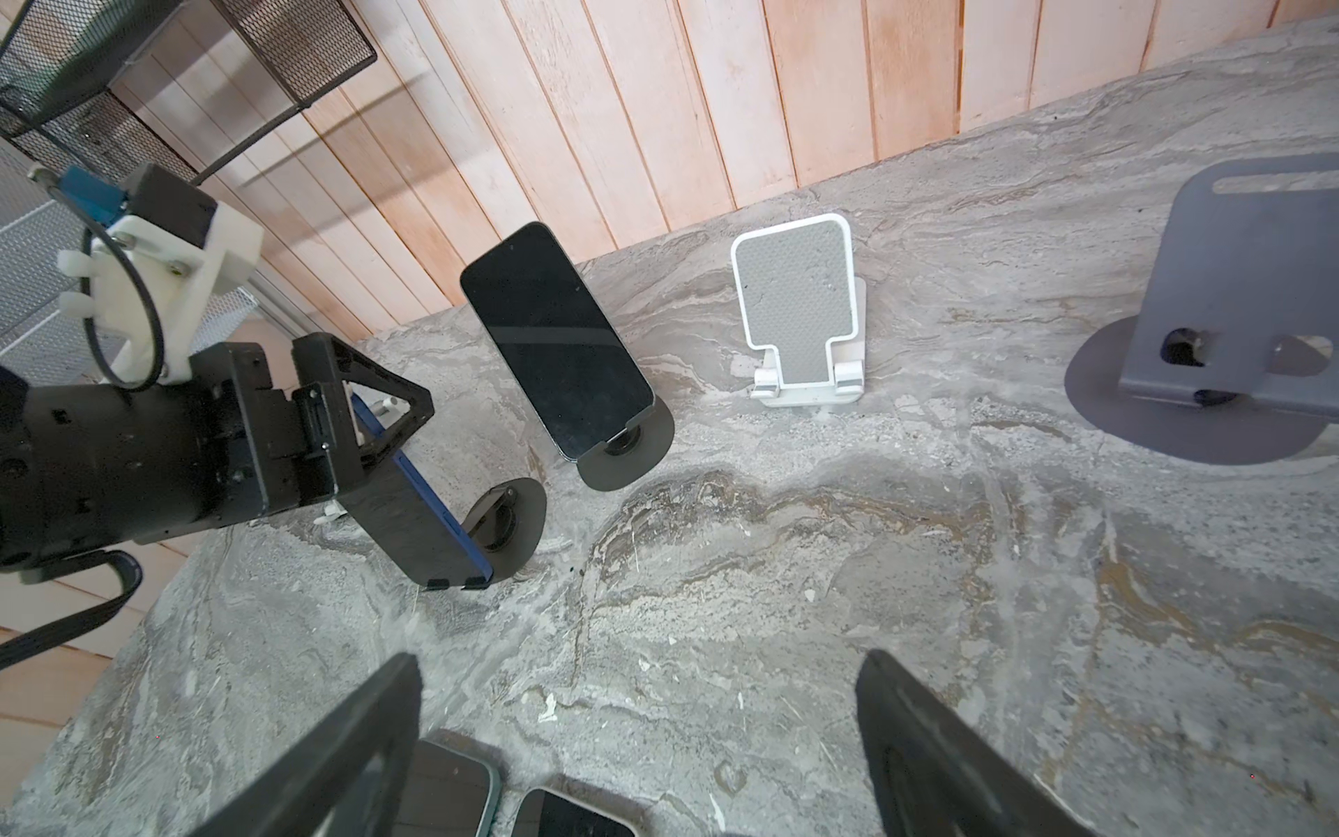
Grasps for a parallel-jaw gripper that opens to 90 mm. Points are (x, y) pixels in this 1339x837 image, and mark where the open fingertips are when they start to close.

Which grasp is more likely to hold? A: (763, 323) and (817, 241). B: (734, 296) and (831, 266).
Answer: A

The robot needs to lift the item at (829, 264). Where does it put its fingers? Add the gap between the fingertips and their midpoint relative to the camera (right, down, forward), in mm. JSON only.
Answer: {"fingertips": [[727, 293], [871, 257]], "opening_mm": 83, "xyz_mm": [94, -75, 278]}

